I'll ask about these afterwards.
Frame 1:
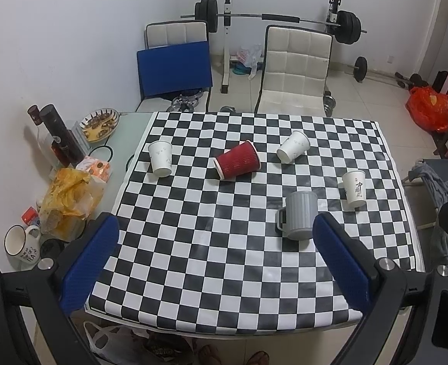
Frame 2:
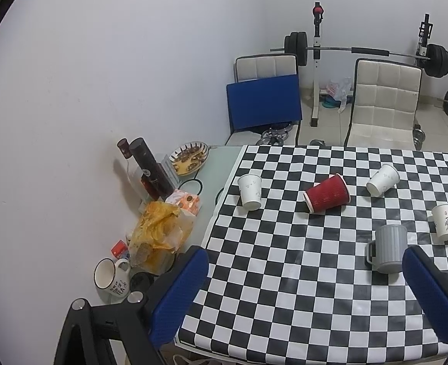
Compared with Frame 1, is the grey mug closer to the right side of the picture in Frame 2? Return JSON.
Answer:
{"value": "yes"}
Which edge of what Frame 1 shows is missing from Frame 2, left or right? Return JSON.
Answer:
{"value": "right"}
